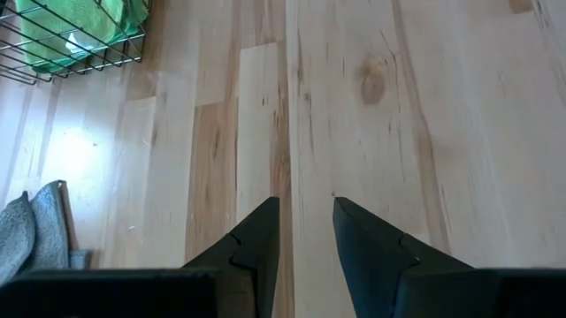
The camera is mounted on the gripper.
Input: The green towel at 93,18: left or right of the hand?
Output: left
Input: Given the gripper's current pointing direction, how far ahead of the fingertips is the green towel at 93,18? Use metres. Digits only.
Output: 0.215
